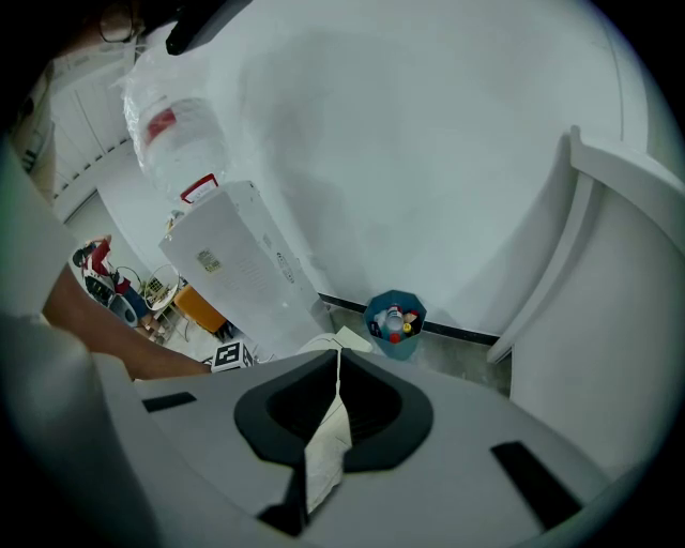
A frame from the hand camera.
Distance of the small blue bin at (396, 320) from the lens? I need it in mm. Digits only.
560
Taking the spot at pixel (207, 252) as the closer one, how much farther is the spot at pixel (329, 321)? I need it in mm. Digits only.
568
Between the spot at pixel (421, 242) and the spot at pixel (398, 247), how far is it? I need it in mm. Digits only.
75
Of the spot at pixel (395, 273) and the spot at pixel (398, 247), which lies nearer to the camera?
spot at pixel (398, 247)
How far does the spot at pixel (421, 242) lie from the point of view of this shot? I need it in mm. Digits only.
438
